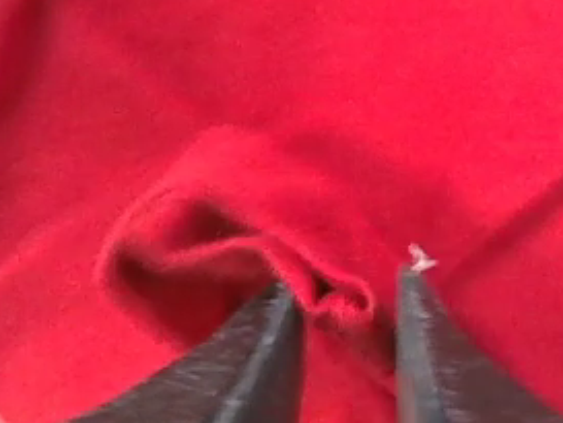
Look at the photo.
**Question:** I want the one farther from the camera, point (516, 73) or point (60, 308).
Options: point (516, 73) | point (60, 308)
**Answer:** point (60, 308)

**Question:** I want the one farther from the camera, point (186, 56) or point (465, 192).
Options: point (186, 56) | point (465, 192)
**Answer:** point (186, 56)

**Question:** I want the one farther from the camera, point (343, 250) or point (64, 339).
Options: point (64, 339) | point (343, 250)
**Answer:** point (64, 339)

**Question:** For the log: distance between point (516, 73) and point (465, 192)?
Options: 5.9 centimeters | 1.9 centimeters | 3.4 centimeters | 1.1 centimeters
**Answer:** 3.4 centimeters

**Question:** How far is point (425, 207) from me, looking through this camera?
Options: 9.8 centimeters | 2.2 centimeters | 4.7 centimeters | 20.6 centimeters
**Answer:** 20.6 centimeters

